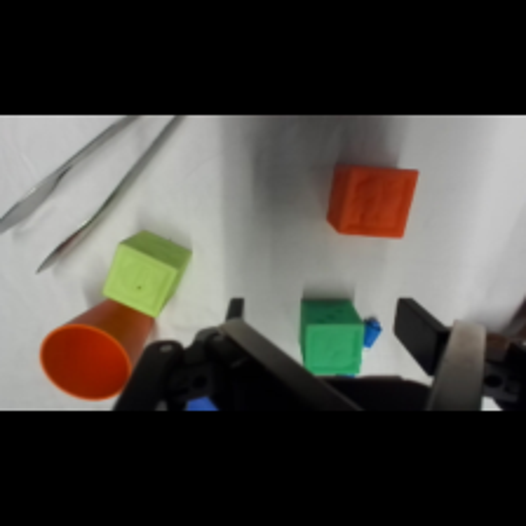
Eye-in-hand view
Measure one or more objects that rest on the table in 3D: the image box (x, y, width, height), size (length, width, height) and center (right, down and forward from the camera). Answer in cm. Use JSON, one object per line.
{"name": "red cube", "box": [329, 164, 89, 76], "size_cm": [5.8, 5.4, 5.2], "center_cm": [9.0, -5.5, 25.1]}
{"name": "green cube", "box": [103, 232, 90, 85], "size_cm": [6.1, 5.8, 4.9], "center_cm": [-10.6, 0.8, 27.5]}

